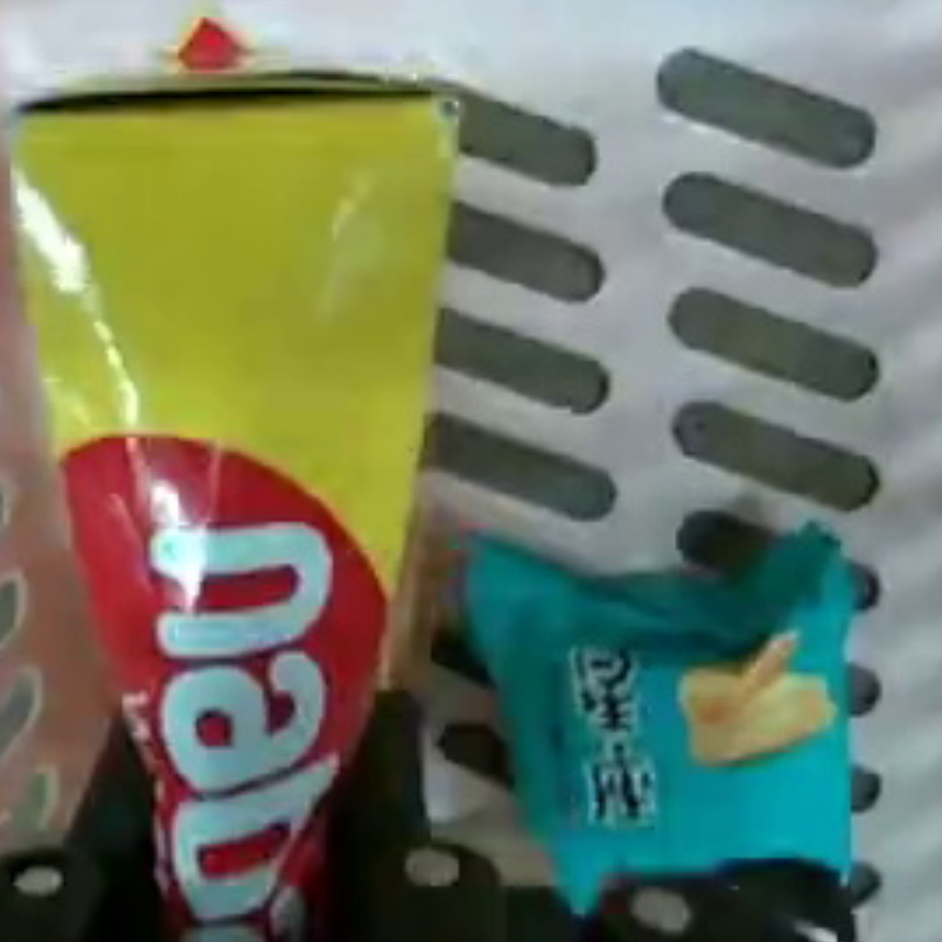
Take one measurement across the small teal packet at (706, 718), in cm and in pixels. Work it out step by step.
True size ≈ 4.7 cm
Edges: (505, 725), (845, 714)
Size in the image = √((845 − 505)² + (725 − 714)²) = 340 px
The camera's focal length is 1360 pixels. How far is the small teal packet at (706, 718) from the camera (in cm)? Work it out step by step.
Depth = focal length × true size / size in the image = 1360 × 4.7 / 340 = 18.8 cm
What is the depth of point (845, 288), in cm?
20.7
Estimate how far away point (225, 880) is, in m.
0.115
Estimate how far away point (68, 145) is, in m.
0.114
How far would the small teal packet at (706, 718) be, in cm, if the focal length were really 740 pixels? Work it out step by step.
Depth = focal length × true size / size in the image = 740 × 4.7 / 340 = 10.2 cm
